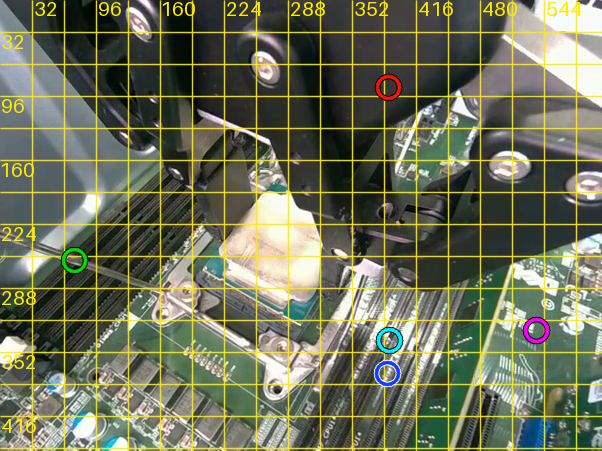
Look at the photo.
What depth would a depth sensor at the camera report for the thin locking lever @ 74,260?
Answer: Approx. 4.4 inches.
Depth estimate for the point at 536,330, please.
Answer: Approx. 6.0 inches.
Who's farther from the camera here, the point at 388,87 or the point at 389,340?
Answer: The point at 389,340.
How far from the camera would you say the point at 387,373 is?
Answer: Approx. 5.5 inches.
